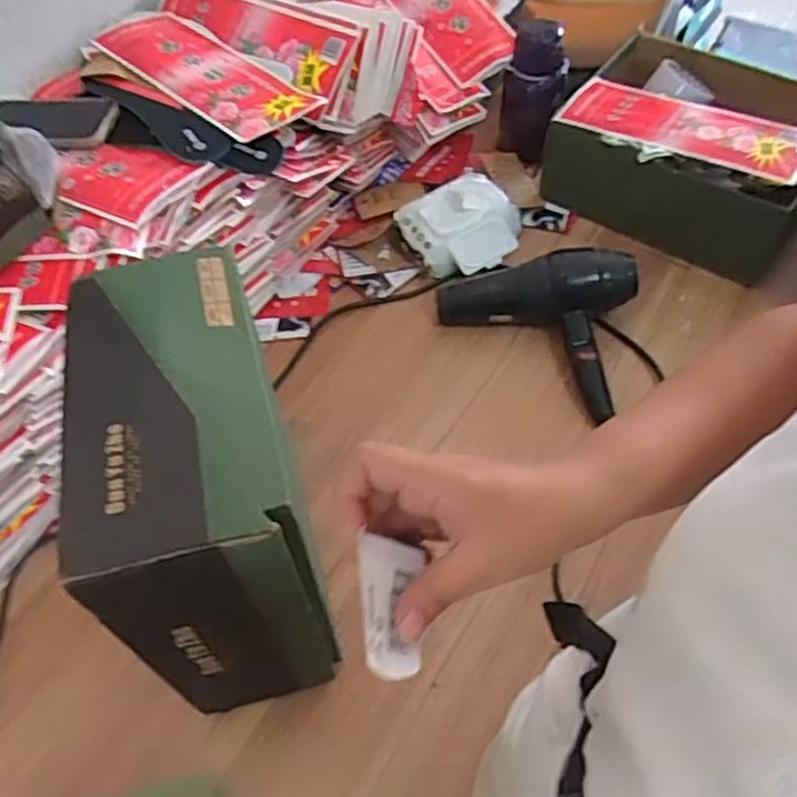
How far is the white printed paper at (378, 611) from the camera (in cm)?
34.3
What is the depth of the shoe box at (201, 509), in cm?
62.1
